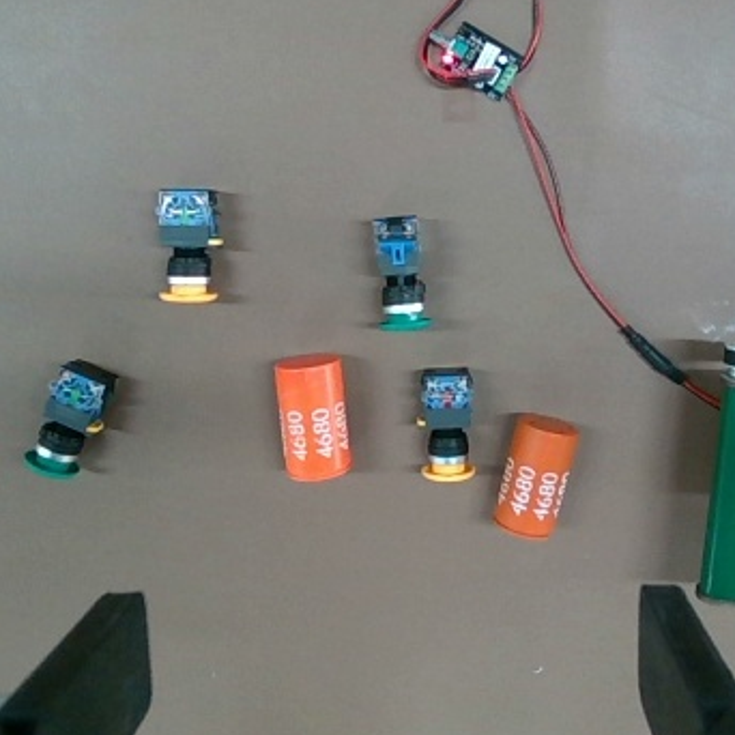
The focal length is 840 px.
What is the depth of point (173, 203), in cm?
56.3
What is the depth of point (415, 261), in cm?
56.8
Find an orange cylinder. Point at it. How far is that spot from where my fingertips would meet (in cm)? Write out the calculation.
Where the fingertips would meet: pixel (399, 608), depth ≈ 16.4 cm
Orange cylinder: pixel (542, 439), depth ≈ 58.0 cm
Forward = object depth - fingertip depth = 58.0 - 16.4 = 41.6 cm
Right of the fingertips ≈ 7.4 cm
Down from the fingertips ≈ 3.9 cm
Straight-line distance = √(forward² + right² + down²) = √(41.6² + 7.4² + 3.9²) = 42.4 cm
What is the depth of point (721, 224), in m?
0.603
